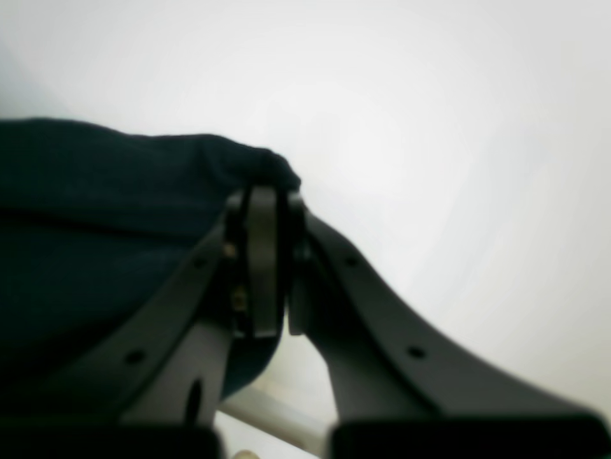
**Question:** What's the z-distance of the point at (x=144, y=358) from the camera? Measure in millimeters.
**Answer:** 56 mm

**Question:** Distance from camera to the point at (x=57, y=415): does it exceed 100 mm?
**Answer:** no

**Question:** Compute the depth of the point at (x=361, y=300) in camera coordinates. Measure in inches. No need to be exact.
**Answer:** 3 in

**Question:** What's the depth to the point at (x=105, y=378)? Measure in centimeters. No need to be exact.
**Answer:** 5 cm

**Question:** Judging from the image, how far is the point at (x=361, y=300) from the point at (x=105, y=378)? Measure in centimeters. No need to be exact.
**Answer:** 5 cm

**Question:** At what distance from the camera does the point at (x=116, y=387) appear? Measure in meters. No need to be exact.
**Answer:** 0.05 m

